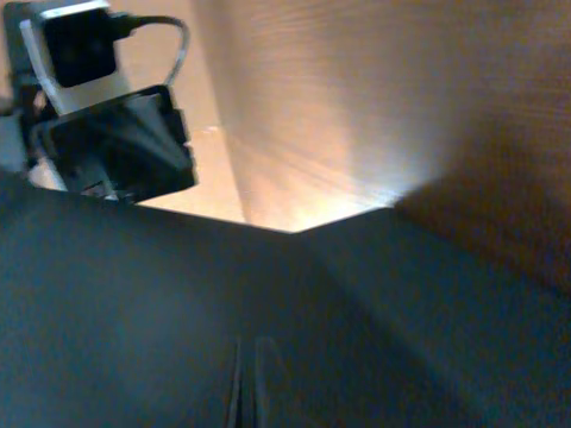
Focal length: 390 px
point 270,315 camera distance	7.6 in
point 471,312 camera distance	7.9 in
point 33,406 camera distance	4.9 in
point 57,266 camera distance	7.2 in
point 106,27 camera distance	8.7 in
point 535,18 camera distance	7.2 in
